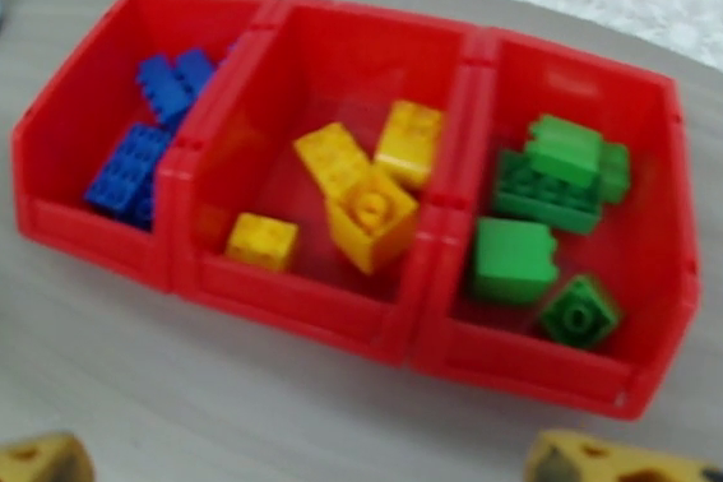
**Question:** Compared with the yellow brick near (374,225), is the green brick near (515,270) on the right or the left in the picture?
**Answer:** right

**Question:** Is the yellow lego near (263,241) positioned on the right or on the left of the green brick near (515,270), as seen in the image?
**Answer:** left

